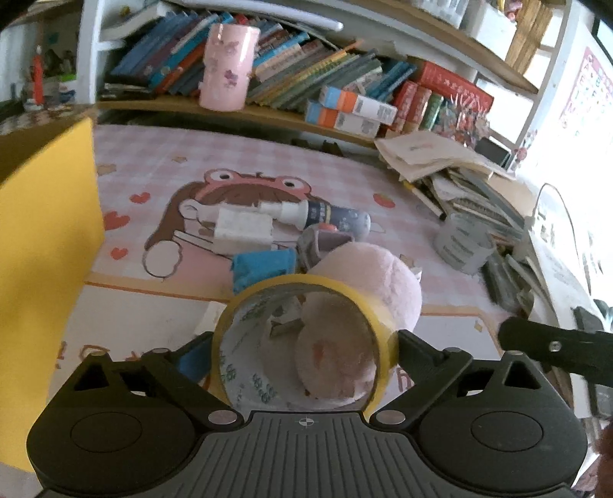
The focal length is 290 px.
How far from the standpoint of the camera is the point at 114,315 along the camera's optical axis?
0.170m

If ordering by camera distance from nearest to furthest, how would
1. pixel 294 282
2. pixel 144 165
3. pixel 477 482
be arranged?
pixel 477 482, pixel 294 282, pixel 144 165

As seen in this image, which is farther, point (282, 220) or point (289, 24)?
point (289, 24)

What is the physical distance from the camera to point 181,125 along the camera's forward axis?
477mm

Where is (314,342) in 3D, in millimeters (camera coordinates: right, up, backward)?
(3, -42, -148)

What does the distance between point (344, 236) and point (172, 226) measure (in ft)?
0.530

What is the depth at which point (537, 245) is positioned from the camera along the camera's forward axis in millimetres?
327

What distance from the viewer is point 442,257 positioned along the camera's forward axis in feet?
1.126

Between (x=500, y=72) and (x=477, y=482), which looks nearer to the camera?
(x=477, y=482)

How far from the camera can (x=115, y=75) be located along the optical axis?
0.388 m

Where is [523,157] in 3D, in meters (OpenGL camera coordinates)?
(0.500, 0.248, -0.493)

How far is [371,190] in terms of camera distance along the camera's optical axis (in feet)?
1.402

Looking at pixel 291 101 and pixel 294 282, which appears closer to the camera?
pixel 294 282

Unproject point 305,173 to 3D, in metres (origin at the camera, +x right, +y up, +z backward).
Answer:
(-0.004, 0.133, -0.407)

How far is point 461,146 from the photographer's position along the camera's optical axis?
0.443 meters

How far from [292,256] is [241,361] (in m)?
0.094

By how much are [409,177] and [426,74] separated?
0.310 m

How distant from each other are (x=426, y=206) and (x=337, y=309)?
1.239 feet

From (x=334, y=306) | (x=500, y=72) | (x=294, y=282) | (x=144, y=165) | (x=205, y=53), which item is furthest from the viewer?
(x=500, y=72)

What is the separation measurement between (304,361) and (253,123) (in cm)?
54.3

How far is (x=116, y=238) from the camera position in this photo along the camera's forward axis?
8.67 inches

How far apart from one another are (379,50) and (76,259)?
2.118ft

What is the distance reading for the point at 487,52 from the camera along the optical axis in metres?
0.349
